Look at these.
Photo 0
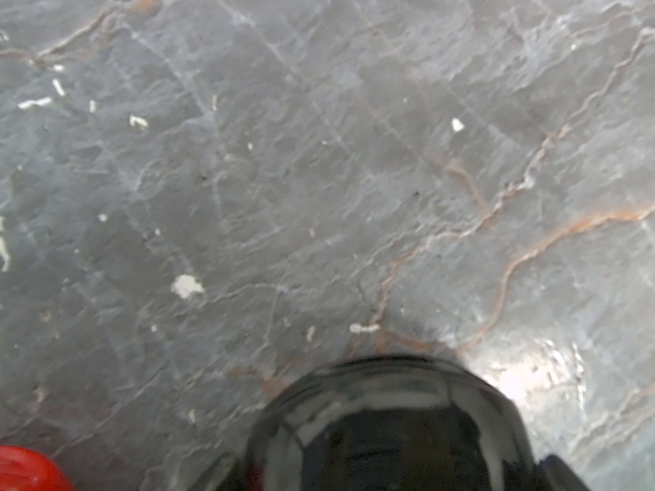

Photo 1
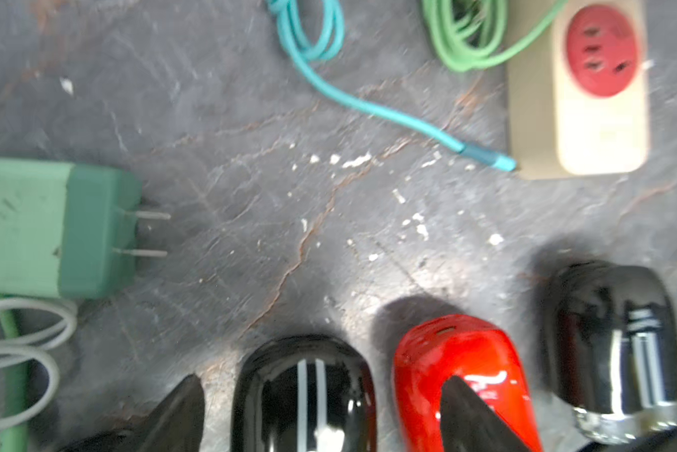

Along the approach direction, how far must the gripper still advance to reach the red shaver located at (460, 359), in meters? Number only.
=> 0.027
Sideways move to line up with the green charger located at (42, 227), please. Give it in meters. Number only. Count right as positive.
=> -0.088
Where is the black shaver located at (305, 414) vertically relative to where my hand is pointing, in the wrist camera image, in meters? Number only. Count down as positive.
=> +0.030
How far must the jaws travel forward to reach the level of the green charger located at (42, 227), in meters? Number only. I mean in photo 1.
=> 0.028
